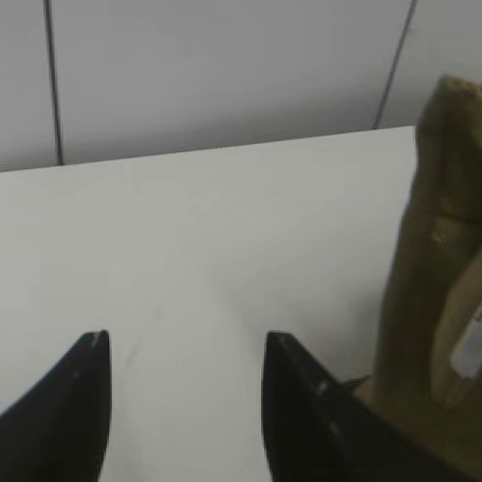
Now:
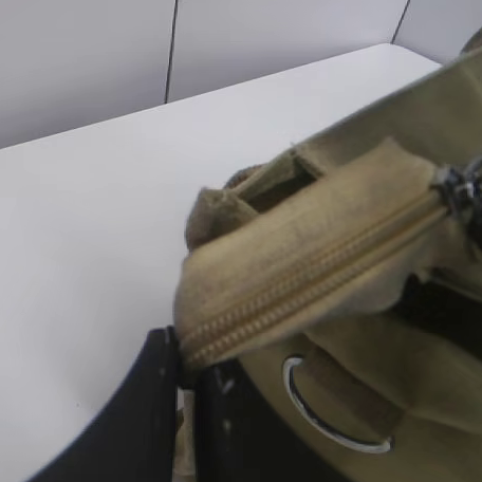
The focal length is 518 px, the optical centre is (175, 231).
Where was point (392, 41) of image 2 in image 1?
out of view
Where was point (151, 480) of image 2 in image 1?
on the gripper
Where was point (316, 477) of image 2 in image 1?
on the gripper
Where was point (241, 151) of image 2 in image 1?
hidden
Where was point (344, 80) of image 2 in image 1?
out of view
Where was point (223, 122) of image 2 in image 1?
hidden
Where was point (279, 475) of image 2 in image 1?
on the gripper
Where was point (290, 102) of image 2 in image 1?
out of view
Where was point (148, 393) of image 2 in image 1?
on the gripper
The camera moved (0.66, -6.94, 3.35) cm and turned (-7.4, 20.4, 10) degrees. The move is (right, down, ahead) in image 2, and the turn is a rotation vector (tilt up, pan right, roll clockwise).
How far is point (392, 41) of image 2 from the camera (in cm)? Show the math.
Same point in image 1: out of view, so can't triangulate
Depth by eye ≈ 82.4 cm
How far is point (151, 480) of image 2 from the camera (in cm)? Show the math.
Same point in image 1: it moves with the camera, so can't triangulate
Depth by eye ≈ 6.5 cm
